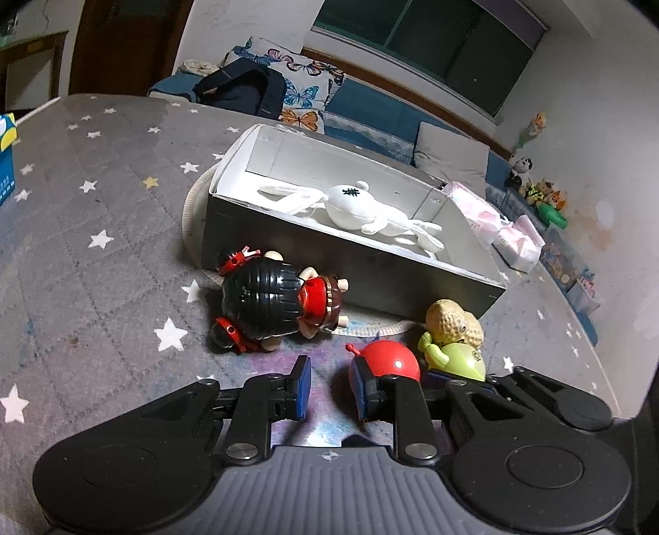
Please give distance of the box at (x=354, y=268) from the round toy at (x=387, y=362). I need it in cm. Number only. 8.1
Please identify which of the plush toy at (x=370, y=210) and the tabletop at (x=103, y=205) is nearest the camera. tabletop
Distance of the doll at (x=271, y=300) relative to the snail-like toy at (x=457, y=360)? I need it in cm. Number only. 14.4
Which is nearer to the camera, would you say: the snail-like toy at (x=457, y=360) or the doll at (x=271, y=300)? doll
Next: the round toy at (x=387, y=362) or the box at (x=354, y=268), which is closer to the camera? round toy
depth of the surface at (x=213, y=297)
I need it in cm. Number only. 22.2
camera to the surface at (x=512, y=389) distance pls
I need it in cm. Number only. 16.6
